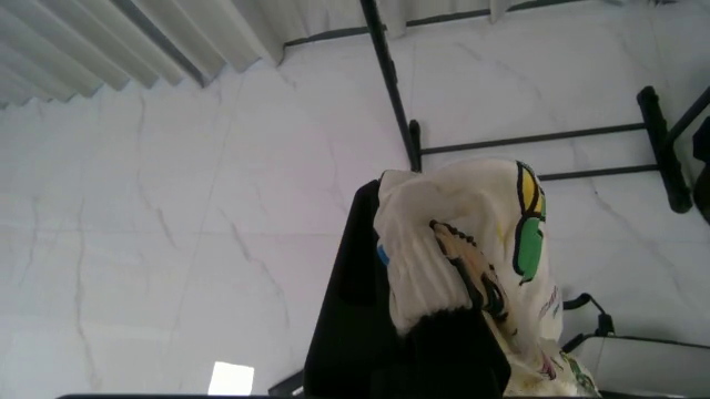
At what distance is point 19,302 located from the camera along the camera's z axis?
1.520 meters

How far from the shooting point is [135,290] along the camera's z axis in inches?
54.00

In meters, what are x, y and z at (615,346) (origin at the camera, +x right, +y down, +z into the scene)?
(0.517, 0.284, 0.702)

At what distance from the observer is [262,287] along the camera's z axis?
1.231 meters

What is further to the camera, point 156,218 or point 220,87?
point 220,87

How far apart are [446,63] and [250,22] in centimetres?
79.2

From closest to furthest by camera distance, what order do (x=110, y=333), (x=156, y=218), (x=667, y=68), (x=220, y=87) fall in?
(x=667, y=68)
(x=110, y=333)
(x=156, y=218)
(x=220, y=87)

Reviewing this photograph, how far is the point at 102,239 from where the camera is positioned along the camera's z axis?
152.6cm

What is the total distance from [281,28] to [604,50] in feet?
4.094

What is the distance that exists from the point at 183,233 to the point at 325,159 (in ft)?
2.086

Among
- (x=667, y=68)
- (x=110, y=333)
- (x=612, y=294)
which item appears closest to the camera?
(x=612, y=294)

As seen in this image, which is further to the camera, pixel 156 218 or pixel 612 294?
pixel 156 218

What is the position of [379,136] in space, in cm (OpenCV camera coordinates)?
(10.2, -24.3, 133.9)

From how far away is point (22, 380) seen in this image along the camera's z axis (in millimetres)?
1354

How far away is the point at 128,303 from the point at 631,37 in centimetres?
204.2

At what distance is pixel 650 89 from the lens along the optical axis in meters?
1.087

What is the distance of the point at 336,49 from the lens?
1.566 m

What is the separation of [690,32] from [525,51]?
1.601ft

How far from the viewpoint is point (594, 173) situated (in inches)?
42.14

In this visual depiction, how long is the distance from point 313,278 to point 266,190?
0.411 meters

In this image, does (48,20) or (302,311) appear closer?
(302,311)

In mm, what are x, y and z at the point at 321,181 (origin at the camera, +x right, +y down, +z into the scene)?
(-116, -78, 1337)

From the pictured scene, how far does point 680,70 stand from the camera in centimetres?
112.1
